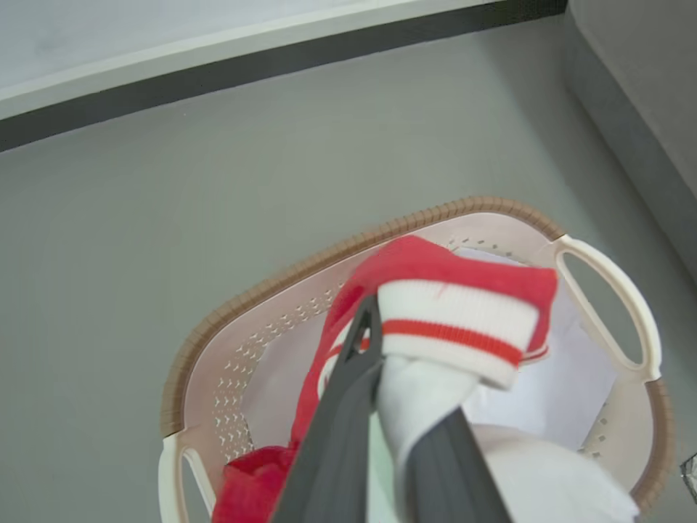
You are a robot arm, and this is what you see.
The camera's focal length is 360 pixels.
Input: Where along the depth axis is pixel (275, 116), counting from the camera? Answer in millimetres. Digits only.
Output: 468
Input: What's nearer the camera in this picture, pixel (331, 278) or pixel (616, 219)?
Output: pixel (331, 278)
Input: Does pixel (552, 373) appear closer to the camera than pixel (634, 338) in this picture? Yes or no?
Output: yes
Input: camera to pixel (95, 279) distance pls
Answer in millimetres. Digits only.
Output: 395
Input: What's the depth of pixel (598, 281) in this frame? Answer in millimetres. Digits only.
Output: 398
